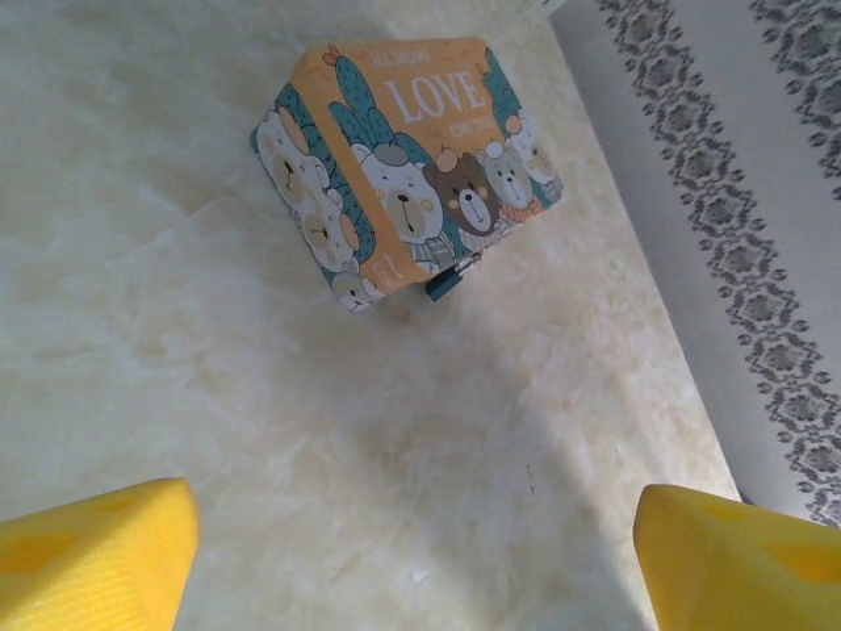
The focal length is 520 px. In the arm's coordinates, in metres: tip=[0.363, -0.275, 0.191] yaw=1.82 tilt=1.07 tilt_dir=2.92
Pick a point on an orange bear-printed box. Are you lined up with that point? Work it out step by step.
Orange bear-printed box: at (401, 154)
Where the gripper would land if it went straight down: (151, 535)
Gap right in the image ≈ 0.064 m
Gap up in the image ≈ 0.185 m
Image right, in the arm's axes = (cos(yaw), sin(yaw)) = (cos(1.82), sin(1.82)) = (-0.247, 0.969)
Image up, in the arm's axes = (-sin(yaw), cos(yaw)) = (-0.969, -0.247)
Move = gap right × image right + gap up × image up = 0.064 × (-0.247, 0.969) + 0.185 × (-0.969, -0.247) = (-0.195, 0.016) m
New position = tip + move = (0.363, -0.275) + (-0.195, 0.016) = (0.168, -0.259) m
Distance to move = √((-0.195)² + 0.016²) = 0.196 m
Lined up (within 0.02 m)? 0.196 ≥ 0.02, so no
